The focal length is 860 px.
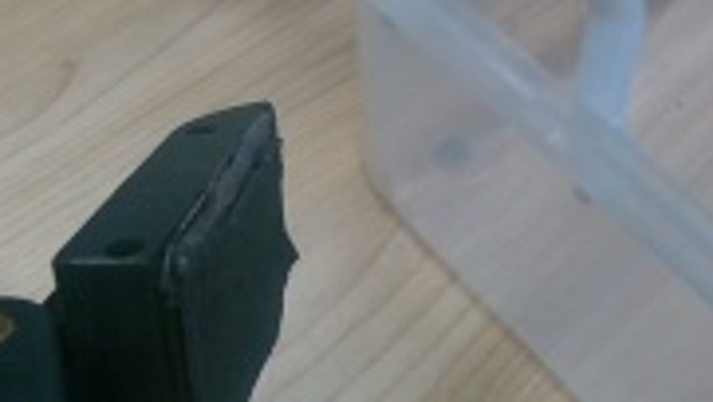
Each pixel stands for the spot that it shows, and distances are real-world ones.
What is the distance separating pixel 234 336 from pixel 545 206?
0.386ft

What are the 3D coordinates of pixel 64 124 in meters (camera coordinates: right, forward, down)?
(-0.089, 0.282, -0.024)

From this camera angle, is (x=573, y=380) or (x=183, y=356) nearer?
(x=183, y=356)

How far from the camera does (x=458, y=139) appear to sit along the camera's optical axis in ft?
0.68

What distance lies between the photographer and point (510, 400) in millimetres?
231

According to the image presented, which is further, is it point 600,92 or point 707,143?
point 707,143

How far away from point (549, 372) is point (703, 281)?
9.8cm

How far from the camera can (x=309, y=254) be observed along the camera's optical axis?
255 millimetres

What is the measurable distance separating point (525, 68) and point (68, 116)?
17.4cm

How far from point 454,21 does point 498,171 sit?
0.146ft

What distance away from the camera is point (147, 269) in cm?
7.5

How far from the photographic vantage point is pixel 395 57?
211mm

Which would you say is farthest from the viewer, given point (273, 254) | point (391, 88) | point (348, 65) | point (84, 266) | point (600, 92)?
point (348, 65)

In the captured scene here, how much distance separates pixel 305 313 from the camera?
9.70 inches

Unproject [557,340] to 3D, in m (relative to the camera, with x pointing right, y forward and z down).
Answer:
(0.053, 0.222, 0.037)

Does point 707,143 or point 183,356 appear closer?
point 183,356

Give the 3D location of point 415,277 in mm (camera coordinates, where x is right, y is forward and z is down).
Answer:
(18, 251, 22)

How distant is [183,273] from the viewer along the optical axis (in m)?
0.08

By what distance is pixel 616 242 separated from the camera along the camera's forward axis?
0.582 feet

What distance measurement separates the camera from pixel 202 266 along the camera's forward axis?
81 millimetres

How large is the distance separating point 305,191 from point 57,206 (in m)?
0.07

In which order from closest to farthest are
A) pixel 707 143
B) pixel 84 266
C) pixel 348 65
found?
pixel 84 266 < pixel 707 143 < pixel 348 65
